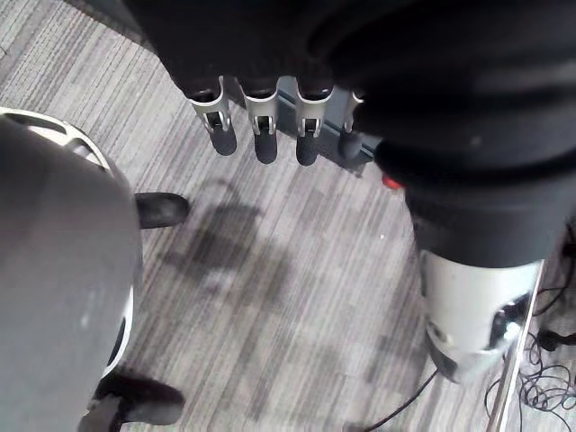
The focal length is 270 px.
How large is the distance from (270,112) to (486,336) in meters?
0.132

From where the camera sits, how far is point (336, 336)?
0.656 metres

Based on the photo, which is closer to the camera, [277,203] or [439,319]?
[439,319]

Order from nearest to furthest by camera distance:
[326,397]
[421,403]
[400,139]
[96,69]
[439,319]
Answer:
[400,139]
[439,319]
[96,69]
[326,397]
[421,403]

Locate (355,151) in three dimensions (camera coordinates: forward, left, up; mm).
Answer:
(168, -36, 44)

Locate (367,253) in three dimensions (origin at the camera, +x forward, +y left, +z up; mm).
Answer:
(680, -177, -73)

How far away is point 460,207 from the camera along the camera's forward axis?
6.7 centimetres

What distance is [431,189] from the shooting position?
6.9cm

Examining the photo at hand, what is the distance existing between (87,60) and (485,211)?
66.6 centimetres

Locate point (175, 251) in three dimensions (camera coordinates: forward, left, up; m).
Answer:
(0.548, 0.243, -0.055)

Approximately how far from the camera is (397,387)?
2.316ft

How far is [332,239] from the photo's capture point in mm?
653

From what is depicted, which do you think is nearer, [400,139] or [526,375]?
[400,139]

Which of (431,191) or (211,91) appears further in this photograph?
(211,91)

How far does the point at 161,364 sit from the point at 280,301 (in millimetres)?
263

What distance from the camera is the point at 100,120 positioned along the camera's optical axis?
499 mm

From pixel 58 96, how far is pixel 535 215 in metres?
0.664

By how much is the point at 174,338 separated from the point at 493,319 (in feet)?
1.929

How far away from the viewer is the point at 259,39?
70mm

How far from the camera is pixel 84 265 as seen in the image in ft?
0.441

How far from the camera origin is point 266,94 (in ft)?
0.402

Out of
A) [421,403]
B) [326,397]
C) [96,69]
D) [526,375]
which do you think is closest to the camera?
[96,69]

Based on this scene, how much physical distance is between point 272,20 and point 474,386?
1.021 m
